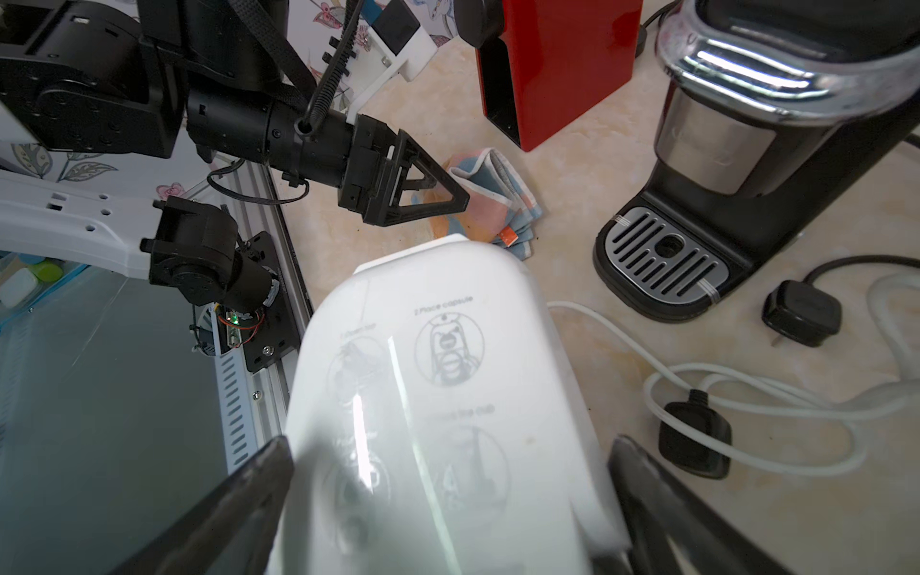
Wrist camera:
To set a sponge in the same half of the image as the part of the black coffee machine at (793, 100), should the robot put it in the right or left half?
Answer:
right
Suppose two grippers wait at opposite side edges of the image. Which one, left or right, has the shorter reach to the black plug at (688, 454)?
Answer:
right
